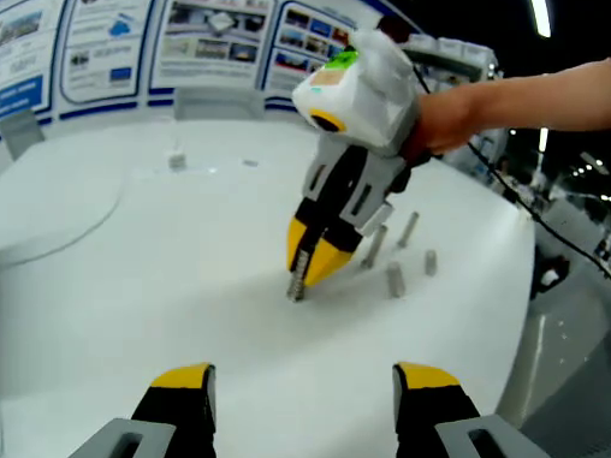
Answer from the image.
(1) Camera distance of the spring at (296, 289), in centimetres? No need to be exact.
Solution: About 23 cm
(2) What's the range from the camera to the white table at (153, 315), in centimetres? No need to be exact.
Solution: About 18 cm
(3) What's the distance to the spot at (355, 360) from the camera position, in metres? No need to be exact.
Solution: About 0.20 m
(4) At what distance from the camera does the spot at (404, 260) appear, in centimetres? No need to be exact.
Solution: About 35 cm
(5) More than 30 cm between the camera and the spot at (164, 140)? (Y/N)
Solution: Y
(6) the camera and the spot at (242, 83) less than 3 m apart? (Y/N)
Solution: Y
